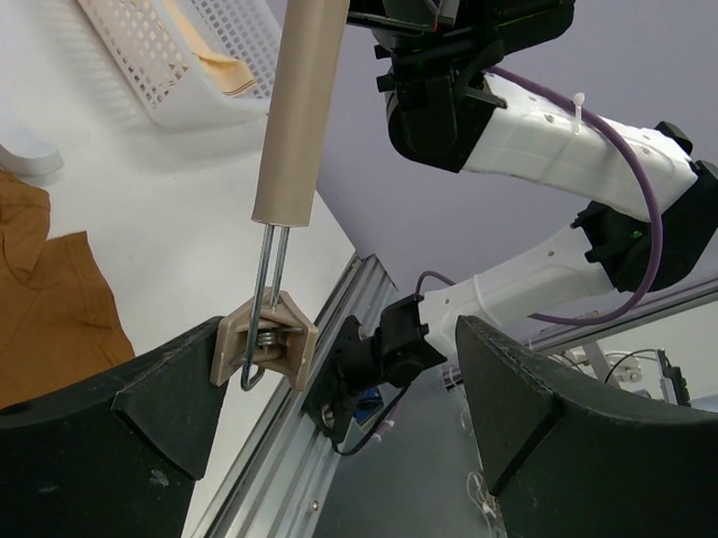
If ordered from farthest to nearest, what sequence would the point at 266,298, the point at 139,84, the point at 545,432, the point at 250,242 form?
the point at 250,242, the point at 139,84, the point at 266,298, the point at 545,432

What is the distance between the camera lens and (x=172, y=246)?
43.0 centimetres

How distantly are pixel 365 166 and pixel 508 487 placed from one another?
27.69 inches

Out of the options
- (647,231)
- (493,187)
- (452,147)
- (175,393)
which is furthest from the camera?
(493,187)

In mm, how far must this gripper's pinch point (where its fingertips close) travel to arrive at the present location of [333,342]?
451

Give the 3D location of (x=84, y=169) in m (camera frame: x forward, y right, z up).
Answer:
(0.381, -0.243, 0.092)

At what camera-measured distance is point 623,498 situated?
0.200 feet

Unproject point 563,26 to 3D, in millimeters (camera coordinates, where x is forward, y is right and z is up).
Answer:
(264, 122, 151)

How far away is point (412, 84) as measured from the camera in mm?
270

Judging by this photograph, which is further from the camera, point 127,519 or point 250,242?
point 250,242

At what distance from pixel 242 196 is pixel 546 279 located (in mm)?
377

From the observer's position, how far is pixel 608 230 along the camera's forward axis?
0.403 meters

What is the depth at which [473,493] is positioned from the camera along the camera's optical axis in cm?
76.9

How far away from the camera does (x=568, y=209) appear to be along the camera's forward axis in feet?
2.361

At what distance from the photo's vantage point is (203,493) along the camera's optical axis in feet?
1.155

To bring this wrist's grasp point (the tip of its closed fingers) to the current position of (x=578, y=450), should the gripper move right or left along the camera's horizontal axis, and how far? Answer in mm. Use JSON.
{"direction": "right", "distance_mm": 41}

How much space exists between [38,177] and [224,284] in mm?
189

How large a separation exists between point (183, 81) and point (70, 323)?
252 millimetres

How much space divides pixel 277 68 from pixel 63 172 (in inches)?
13.15

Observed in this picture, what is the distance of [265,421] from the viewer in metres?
0.441

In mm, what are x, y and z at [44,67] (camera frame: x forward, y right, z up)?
(387, -283, 185)

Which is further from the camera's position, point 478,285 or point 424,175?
point 424,175

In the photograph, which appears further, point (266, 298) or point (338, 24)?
point (266, 298)

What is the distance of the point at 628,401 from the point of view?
75 mm

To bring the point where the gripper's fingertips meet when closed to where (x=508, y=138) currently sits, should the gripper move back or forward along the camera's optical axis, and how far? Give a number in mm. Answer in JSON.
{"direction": "forward", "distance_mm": 157}

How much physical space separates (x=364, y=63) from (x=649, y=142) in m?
0.478

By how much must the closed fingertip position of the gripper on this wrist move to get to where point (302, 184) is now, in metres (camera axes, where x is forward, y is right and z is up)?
(-0.026, -0.011, 0.042)
